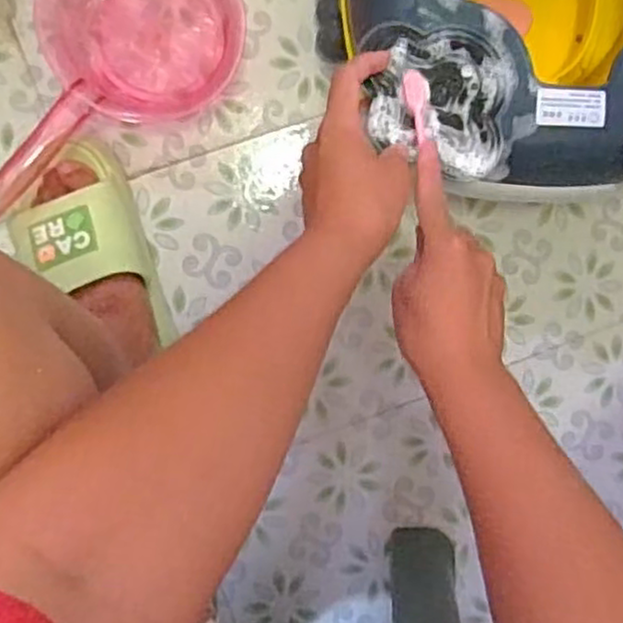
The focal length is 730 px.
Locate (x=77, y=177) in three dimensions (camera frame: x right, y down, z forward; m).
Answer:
(-0.211, -0.124, 0.669)

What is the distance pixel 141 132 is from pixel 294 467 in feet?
1.186

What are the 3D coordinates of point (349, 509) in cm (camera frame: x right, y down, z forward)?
(4.1, 19.7, 76.4)

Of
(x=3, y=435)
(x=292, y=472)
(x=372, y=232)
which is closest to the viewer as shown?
(x=3, y=435)

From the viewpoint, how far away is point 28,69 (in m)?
0.683

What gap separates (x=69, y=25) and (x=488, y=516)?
0.560m

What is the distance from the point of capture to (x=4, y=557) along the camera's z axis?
9.24 inches

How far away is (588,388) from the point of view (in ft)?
2.489

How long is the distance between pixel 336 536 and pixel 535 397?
248 mm

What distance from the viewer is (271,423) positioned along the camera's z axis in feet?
1.042

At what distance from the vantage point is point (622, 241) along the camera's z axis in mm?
733

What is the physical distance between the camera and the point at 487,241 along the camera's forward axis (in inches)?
28.33

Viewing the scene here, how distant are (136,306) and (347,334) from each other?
208 millimetres

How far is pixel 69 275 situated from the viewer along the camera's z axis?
2.089 ft

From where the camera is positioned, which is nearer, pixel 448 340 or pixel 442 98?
pixel 448 340

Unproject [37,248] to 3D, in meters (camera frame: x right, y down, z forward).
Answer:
(-0.231, -0.056, 0.635)

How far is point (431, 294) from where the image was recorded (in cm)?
42.0

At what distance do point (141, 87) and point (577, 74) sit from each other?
40.5 centimetres

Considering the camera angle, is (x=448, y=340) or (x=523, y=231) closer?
(x=448, y=340)

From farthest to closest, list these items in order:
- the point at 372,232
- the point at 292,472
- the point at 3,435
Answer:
the point at 292,472 > the point at 372,232 > the point at 3,435

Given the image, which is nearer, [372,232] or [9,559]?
[9,559]

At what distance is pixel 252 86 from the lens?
0.691 metres

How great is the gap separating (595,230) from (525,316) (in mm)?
114
